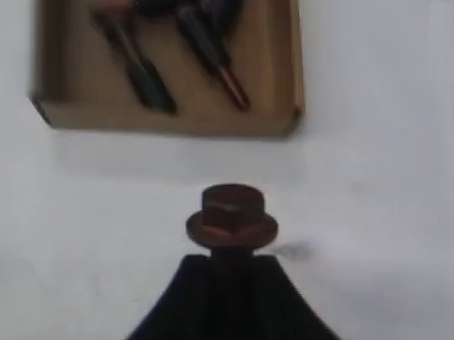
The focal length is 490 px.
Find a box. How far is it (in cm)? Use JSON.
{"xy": [168, 121], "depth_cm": 29.5}
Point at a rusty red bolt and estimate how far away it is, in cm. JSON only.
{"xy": [231, 219], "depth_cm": 10.2}
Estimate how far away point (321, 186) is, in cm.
31.9
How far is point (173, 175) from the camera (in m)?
0.31
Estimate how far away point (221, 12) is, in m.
0.34
